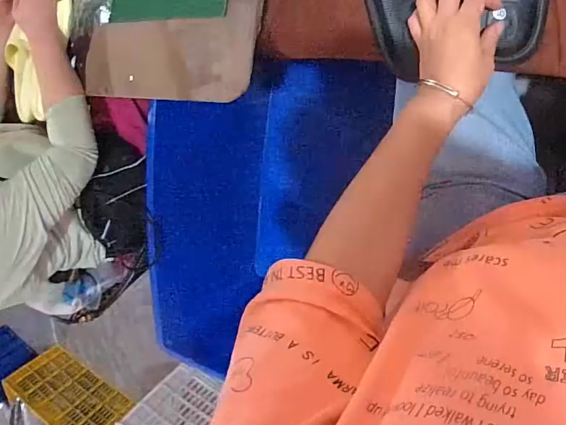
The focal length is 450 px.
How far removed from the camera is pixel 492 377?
0.654 ft

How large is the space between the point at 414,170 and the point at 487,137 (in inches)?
5.44

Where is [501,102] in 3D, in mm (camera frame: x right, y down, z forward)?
(231, -121, 429)

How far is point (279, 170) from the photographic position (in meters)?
1.178

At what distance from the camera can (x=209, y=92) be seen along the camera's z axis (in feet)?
1.785

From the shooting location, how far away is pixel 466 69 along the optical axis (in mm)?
341

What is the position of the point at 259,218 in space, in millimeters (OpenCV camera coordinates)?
(-62, 17, 1183)

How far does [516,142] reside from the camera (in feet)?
1.383

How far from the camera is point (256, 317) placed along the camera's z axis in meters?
0.313

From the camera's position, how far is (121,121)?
790 millimetres

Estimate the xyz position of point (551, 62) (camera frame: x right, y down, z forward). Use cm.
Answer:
(25.9, -15.5, 36.7)

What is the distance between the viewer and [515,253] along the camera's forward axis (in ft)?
0.930

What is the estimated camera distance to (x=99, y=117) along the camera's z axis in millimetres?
808

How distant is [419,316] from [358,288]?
4.9 cm
